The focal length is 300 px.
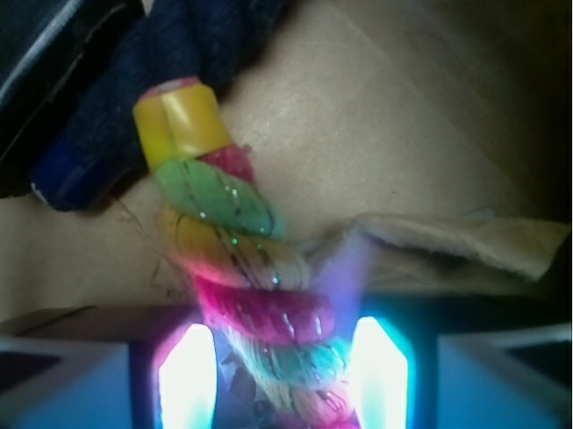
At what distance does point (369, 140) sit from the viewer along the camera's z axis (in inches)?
2.58

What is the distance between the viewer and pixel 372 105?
6.5 centimetres
